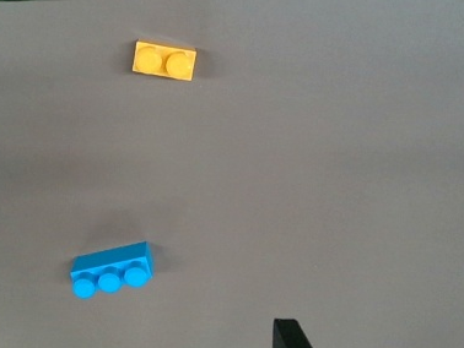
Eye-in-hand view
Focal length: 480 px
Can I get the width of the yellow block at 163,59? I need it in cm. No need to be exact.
about 3 centimeters
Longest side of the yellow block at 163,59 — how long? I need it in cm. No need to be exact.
about 6 centimeters
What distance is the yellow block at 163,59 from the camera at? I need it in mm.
about 492 millimeters
